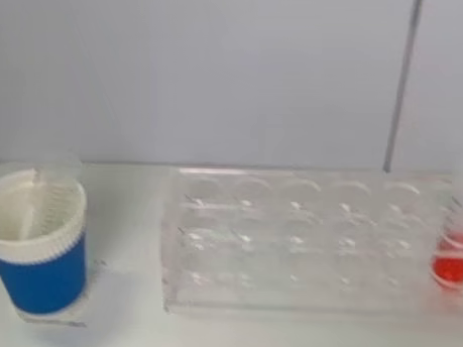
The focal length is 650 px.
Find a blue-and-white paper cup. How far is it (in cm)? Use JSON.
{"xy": [38, 261], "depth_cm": 45.0}
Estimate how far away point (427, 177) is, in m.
0.58
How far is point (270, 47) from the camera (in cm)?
54.1
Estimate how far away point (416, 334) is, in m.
0.47
